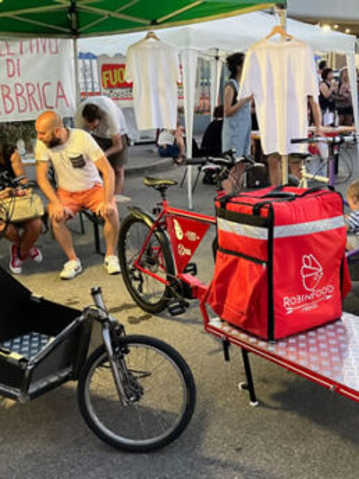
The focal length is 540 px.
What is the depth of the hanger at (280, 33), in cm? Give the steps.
Endpoints: (265, 36), (293, 38)
Real size: about 27.3 cm
Size in pixels = sqrt((293 - 265)^2 + (38 - 36)^2) = 28 px
Distance from the camera = focal length * real size / size in pixels = 540 * 27.3 / 28 = 526.5 cm
